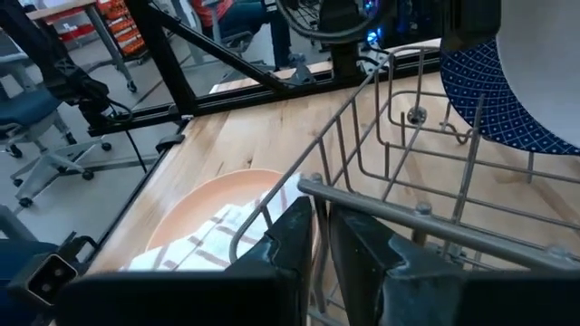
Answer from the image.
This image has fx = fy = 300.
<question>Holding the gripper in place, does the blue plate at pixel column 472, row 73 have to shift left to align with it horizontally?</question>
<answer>Yes</answer>
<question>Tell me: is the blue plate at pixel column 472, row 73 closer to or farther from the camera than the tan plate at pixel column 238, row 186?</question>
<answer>closer</answer>
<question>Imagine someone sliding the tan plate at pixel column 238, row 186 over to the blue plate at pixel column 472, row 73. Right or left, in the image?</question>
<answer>right</answer>
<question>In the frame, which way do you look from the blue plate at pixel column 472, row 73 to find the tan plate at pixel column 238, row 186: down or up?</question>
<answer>down</answer>
